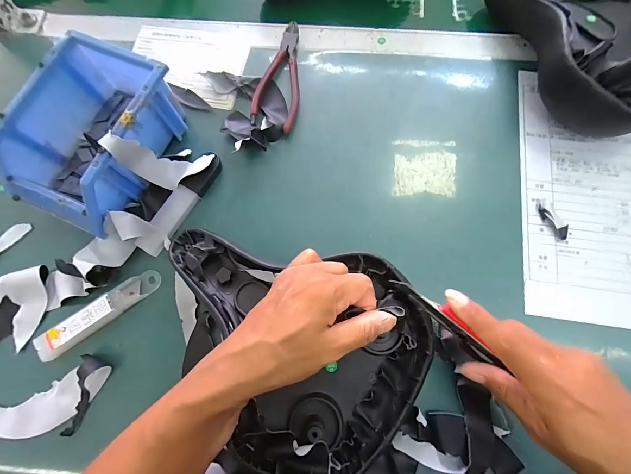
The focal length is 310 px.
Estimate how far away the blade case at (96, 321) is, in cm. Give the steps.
Edge pixels: (37, 354), (159, 274)
Actual span across the view ≈ 14.7 cm
Span in pixels = √((159 − 37)² + (354 − 274)²) = 146 px
Depth = focal length × actual span ÷ span in pixels = 310 × 14.7 ÷ 146 = 31.2 cm
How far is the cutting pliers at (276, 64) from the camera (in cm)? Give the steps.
Edge pixels: (294, 21), (285, 135)
Actual span across the view ≈ 13.9 cm
Span in pixels = √((294 − 285)² + (135 − 21)²) = 114 px
Depth = focal length × actual span ÷ span in pixels = 310 × 13.9 ÷ 114 = 37.8 cm
